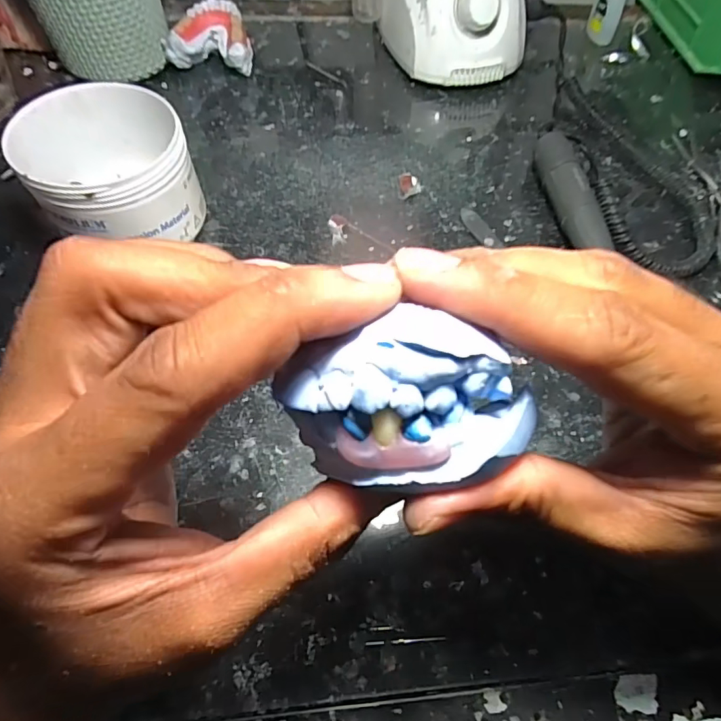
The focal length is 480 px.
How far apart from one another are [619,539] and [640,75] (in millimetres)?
494

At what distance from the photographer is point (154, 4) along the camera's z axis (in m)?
0.422

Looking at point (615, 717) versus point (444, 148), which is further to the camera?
point (444, 148)

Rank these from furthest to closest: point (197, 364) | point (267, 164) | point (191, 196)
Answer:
point (267, 164)
point (191, 196)
point (197, 364)

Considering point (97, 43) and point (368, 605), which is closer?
point (368, 605)

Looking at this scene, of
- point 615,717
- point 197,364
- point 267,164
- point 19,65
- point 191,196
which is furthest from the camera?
point 19,65

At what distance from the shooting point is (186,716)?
19.3 centimetres

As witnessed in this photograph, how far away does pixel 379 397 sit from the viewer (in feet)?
0.325

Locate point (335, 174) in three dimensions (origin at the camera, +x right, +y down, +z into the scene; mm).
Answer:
(-16, -134, 384)

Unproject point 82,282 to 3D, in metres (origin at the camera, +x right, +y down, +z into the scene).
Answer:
(-0.053, -0.014, 0.102)

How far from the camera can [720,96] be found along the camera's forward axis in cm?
44.2

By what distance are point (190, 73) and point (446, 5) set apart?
0.215 m

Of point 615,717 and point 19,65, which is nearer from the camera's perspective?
point 615,717

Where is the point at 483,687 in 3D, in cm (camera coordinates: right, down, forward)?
(5.5, 14.6, 19.4)

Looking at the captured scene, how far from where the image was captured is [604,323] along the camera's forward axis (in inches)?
3.90

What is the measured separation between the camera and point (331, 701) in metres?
0.194

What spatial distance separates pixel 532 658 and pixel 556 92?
1.490 feet

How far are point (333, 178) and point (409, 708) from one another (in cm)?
34.2

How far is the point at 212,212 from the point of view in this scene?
0.360 meters

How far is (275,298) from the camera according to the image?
94mm

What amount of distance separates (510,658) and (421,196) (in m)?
0.304

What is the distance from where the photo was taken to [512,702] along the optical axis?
19.0 cm

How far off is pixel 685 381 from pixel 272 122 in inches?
15.47
